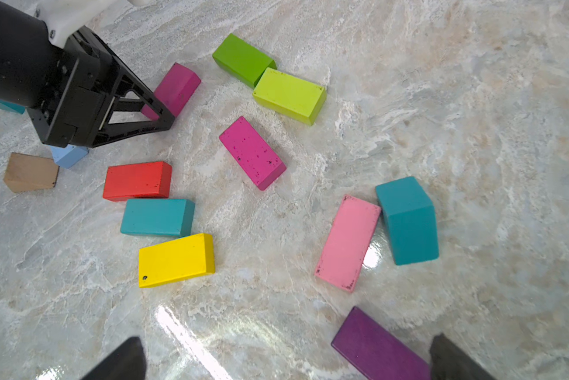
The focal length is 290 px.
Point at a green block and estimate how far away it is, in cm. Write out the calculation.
Pixel: (238, 57)
Edge pixels: (234, 75), (253, 47)
Apparent size = √((253 - 234)² + (75 - 47)²) = 34 px
Physical size ≈ 3.2 cm
Depth = focal length · physical size / apparent size = 290 · 3.2 / 34 = 27.3 cm
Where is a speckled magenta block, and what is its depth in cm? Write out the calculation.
Pixel: (244, 143)
Edge pixels: (229, 126), (274, 179)
Apparent size = √((274 - 229)² + (179 - 126)²) = 70 px
Physical size ≈ 6.3 cm
Depth = focal length · physical size / apparent size = 290 · 6.3 / 70 = 26.1 cm
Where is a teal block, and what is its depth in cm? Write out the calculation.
Pixel: (407, 205)
Edge pixels: (387, 227), (434, 214)
Apparent size = √((434 - 387)² + (227 - 214)²) = 49 px
Physical size ≈ 3.2 cm
Depth = focal length · physical size / apparent size = 290 · 3.2 / 49 = 18.9 cm
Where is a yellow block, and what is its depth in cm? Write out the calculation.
Pixel: (177, 259)
Edge pixels: (138, 268), (213, 252)
Apparent size = √((213 - 138)² + (268 - 252)²) = 77 px
Physical size ≈ 6.3 cm
Depth = focal length · physical size / apparent size = 290 · 6.3 / 77 = 23.7 cm
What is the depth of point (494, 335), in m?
0.187
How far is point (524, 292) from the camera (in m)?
0.190
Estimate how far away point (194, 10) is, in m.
0.338
